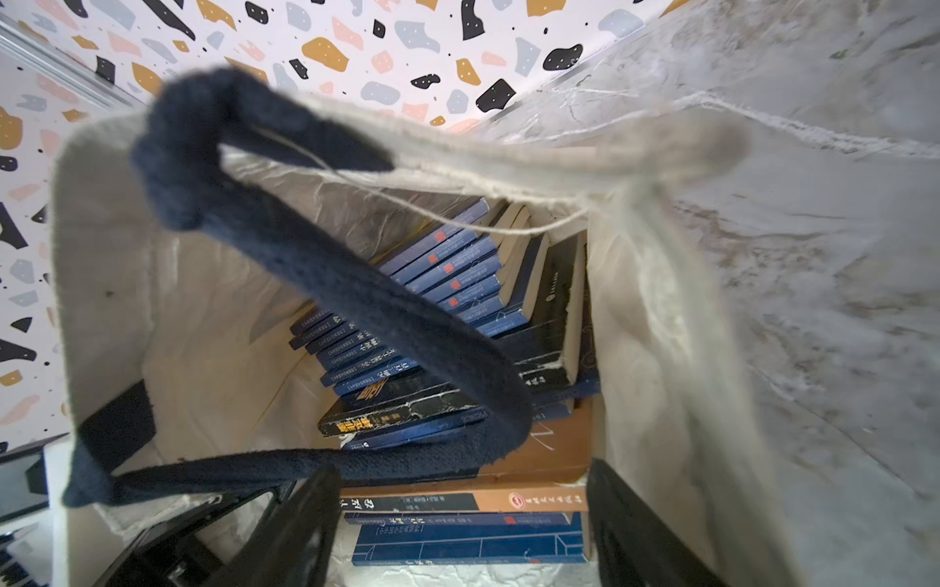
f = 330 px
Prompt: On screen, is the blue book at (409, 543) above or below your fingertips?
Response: below

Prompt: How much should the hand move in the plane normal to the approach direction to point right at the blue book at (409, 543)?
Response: left: 39mm and down: 158mm

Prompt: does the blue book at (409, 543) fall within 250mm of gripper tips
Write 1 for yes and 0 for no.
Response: 1

